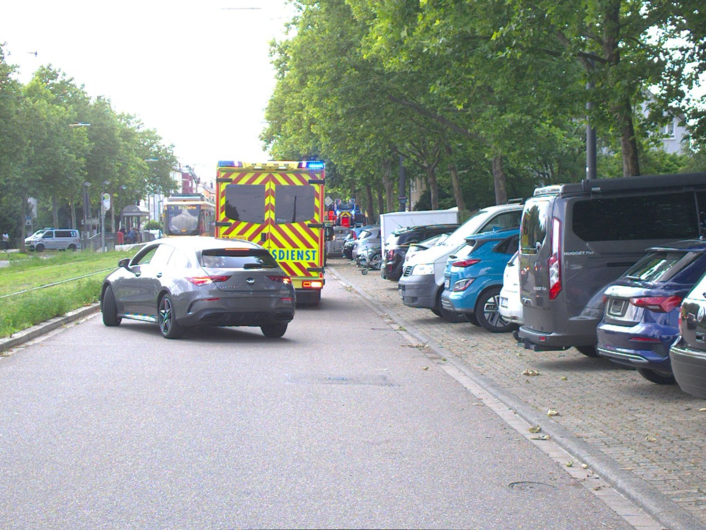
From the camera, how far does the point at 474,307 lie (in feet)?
74.2

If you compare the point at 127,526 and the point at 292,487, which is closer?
the point at 127,526

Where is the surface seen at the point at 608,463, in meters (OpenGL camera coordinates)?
(1.69, -1.31, -10.06)

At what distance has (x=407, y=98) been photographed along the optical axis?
59881mm

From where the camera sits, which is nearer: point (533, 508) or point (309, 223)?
point (533, 508)

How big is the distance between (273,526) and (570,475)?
8.30ft

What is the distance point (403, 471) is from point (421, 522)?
70.6 inches

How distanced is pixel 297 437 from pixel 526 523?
3575mm

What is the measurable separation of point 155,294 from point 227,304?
6.85 feet

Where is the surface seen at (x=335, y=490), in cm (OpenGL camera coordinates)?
(-11, -136, -917)

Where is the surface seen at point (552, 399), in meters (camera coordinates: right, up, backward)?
(1.85, -1.24, -14.08)

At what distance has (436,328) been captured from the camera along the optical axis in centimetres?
2437

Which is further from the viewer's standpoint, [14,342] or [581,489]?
[14,342]

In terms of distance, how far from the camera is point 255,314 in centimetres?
2089

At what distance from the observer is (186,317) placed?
69.7 ft

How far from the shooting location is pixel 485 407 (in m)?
13.7

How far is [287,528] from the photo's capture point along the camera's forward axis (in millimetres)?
7899

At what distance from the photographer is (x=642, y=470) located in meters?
9.73

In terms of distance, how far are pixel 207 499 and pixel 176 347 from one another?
36.8 ft

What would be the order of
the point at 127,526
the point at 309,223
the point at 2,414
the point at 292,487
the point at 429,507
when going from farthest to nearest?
the point at 309,223 > the point at 2,414 > the point at 292,487 > the point at 429,507 > the point at 127,526

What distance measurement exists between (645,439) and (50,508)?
4685 millimetres

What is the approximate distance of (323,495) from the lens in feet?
29.4

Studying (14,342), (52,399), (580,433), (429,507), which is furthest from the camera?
(14,342)
